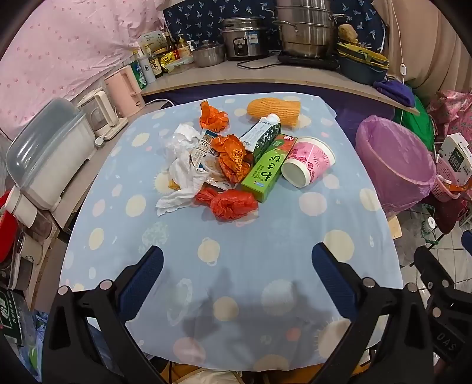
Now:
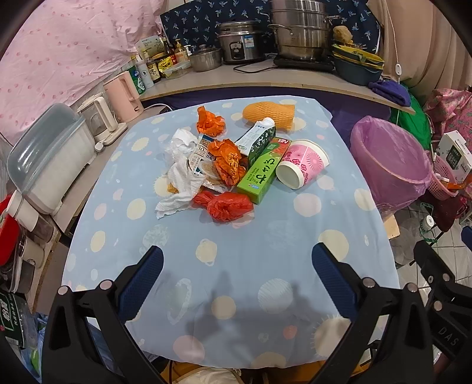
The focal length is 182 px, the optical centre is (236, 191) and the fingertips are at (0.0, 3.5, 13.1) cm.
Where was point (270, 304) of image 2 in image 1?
[273, 306]
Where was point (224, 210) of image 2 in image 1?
[227, 208]
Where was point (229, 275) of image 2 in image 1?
[230, 274]
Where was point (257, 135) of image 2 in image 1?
[262, 131]
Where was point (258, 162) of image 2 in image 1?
[263, 159]
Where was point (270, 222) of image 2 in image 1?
[274, 221]
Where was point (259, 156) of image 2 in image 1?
[264, 153]
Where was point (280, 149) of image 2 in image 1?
[286, 146]
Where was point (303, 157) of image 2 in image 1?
[310, 155]
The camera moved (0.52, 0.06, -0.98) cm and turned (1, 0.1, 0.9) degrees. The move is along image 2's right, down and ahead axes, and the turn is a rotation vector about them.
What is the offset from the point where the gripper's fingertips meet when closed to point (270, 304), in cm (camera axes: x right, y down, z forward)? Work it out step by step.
In image 1: (273, 306)
Lens distortion: too large to triangulate
Estimated depth ≈ 20.1 cm
Right of the camera ≈ 4.5 cm
Down from the camera ≈ 14.6 cm
From the fingertips = (right, down, depth) − fingertips = (4.5, 14.6, 20.1) − (0.0, 3.5, 13.1) = (4.5, 11.1, 7.0) cm
Between the fingers? no
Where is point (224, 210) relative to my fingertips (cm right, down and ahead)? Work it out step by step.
In image 1: (227, 208)
Lens distortion: small
Corrected for the turn = (227, 208) rotated by (-1, -0.1, -0.9) degrees = (227, 211)
Disparity in x = 227 − 224 = 3 px, too small to triangulate
Estimated depth ≈ 26.9 cm
Right of the camera = (x − centre x) × depth ÷ focal length = (224 − 236) × 26.9 ÷ 182 = -1.8 cm
Down from the camera = (y − centre y) × depth ÷ focal length = (210 − 191) × 26.9 ÷ 182 = 2.8 cm
From the fingertips = (right, down, depth) − fingertips = (-1.8, 2.8, 26.9) − (0.0, 3.5, 13.1) = (-1.8, -0.7, 13.8) cm
Between the fingers? no
